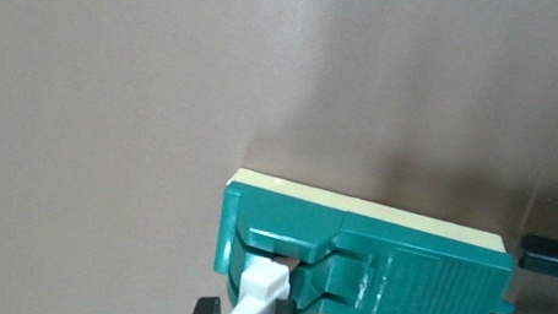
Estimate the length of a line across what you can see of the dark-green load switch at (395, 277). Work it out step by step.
Physical span ≈ 12.0 cm
Opposite edges: (219, 231), (512, 308)
Span in pixels = √((512 - 219)² + (308 - 231)²) = 303 px
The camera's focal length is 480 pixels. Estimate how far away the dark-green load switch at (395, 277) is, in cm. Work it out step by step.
Depth = focal length × physical span / span in pixels = 480 × 12.0 / 303 = 19.0 cm
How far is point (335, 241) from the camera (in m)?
0.181
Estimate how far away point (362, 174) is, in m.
0.204
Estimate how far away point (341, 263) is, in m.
0.184
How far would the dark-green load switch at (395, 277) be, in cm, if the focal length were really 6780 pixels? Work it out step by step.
Depth = focal length × physical span / span in pixels = 6780 × 12.0 / 303 = 268.5 cm
